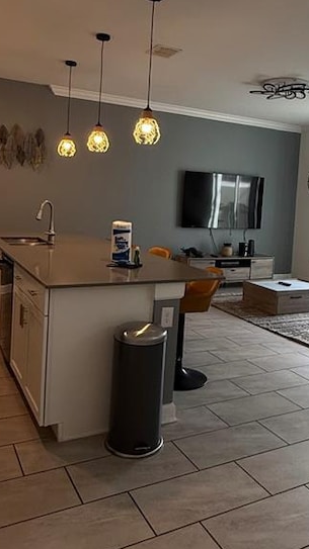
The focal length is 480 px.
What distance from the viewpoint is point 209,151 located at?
7084mm

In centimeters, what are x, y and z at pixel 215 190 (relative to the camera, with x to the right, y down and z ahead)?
(93, -130, 708)

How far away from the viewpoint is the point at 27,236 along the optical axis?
4479mm

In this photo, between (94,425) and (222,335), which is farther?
(222,335)

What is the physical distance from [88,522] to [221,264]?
17.3 ft

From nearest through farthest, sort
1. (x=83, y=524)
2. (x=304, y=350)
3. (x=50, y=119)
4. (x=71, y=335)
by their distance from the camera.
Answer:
1. (x=83, y=524)
2. (x=71, y=335)
3. (x=304, y=350)
4. (x=50, y=119)

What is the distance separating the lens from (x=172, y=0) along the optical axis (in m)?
3.01

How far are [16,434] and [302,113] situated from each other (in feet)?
18.9

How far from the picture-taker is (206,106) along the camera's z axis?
658 cm

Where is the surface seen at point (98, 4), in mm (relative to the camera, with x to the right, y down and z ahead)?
(-385, -1883, 3153)

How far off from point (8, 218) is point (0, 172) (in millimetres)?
581

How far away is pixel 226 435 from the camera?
2883mm

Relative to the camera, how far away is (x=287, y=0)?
2.88m

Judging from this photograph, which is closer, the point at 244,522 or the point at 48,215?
the point at 244,522

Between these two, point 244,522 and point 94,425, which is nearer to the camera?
point 244,522

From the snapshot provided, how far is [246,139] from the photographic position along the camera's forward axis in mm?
7374

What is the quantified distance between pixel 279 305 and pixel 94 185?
2.86 meters

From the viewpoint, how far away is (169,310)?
2894 mm

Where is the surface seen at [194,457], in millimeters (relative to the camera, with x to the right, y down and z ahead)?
(217, 948, 2640)

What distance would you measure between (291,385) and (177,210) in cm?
387

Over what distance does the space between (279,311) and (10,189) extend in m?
3.60

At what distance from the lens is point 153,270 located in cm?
304

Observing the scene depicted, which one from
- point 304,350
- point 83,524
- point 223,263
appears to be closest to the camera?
point 83,524
